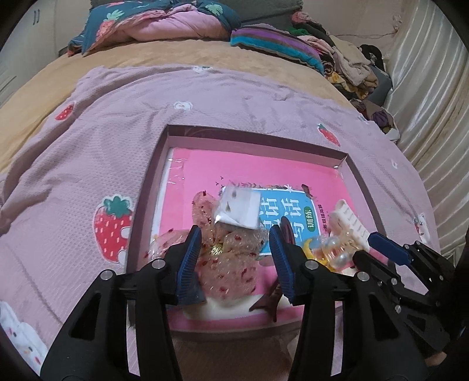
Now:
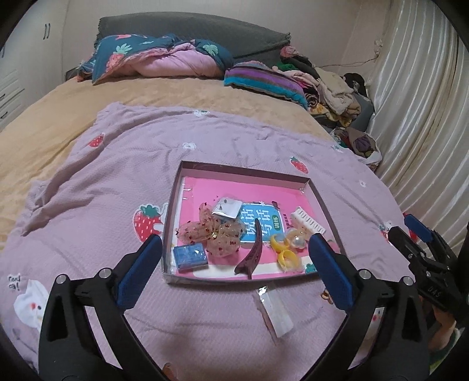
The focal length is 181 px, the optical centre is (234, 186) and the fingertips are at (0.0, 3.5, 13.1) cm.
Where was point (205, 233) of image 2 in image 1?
[200, 249]
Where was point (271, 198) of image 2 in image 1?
[300, 181]
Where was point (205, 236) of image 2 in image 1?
[200, 255]
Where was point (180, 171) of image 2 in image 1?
[164, 139]
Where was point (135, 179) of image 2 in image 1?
[102, 157]
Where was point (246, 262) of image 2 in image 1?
[271, 300]
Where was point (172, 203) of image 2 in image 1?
[148, 193]
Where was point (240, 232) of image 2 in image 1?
[260, 245]
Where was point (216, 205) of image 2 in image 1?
[221, 197]
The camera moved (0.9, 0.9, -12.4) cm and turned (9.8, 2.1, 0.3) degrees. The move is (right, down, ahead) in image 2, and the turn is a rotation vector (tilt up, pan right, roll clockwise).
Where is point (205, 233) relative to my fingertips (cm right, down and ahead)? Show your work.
In image 1: (200, 249)
Lens distortion: small
Without the rotation = (200, 249) rotated by (-9.8, -2.1, -0.3) degrees = (190, 287)
Shift in y = 287 - 233 = 54 px
Pixels from centre = 287 - 186 = 101 px
Depth = (focal length × move down - pixels from centre × move ahead) / shift = (181 × 0.9 - 101 × (-12.4)) / 54 = (162.9 - (-1252.4)) / 54 = 1415.3 / 54 = 26.2 cm
Right of the camera ≈ -4.3 cm
Down from the camera ≈ 6.9 cm
Offset = (right, down, depth) - fingertips = (-4.3, 6.9, 26.2) - (0.0, 3.5, 13.1) = (-4.3, 3.4, 13.1) cm
Between the fingers? no
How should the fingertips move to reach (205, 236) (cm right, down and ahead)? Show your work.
In image 1: (200, 255)
Lens distortion: small
Without the rotation = (200, 255) rotated by (-9.8, -2.1, -0.3) degrees = (190, 294)
Shift in y = 294 - 236 = 58 px
Pixels from centre = 294 - 186 = 108 px
Depth = (focal length × move down - pixels from centre × move ahead) / shift = (181 × 0.9 - 108 × (-12.4)) / 58 = (162.9 - (-1339.2)) / 58 = 1502.1 / 58 = 25.9 cm
Right of the camera ≈ -4.3 cm
Down from the camera ≈ 7.4 cm
Offset = (right, down, depth) - fingertips = (-4.3, 7.4, 25.9) - (0.0, 3.5, 13.1) = (-4.3, 3.9, 12.8) cm
Between the fingers? no
